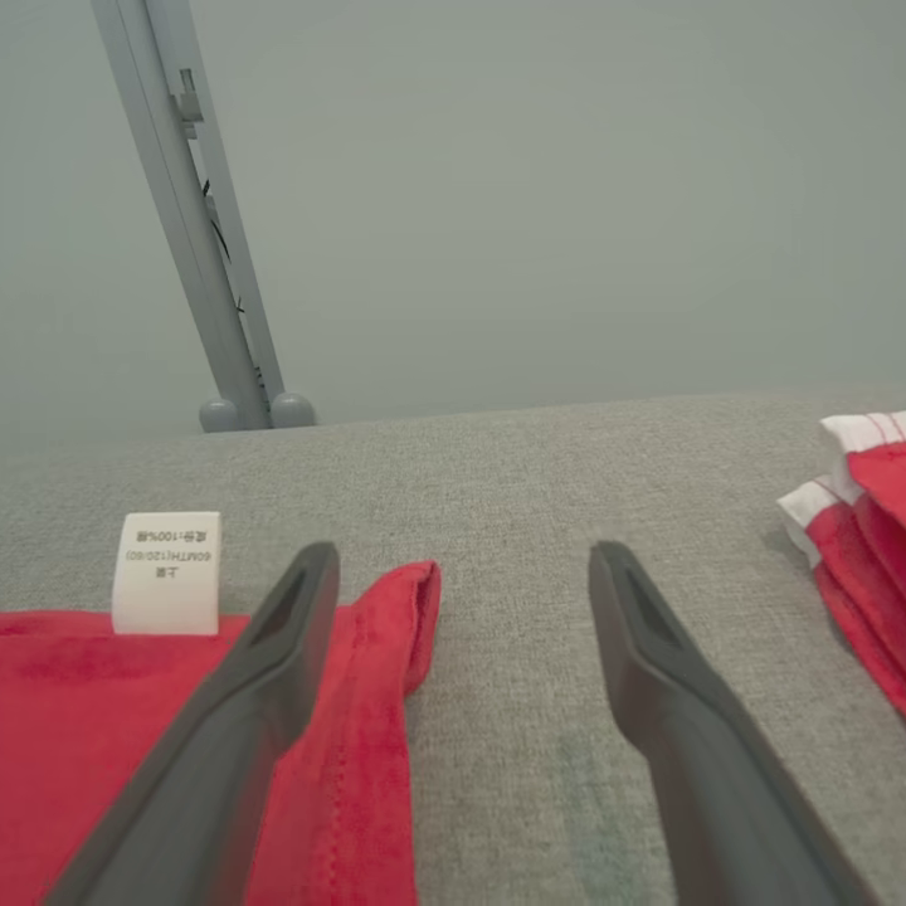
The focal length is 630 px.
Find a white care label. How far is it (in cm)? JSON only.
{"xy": [164, 589], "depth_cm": 15.3}
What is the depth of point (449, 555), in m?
0.189
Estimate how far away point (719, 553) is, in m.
0.183
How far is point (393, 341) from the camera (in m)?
0.582
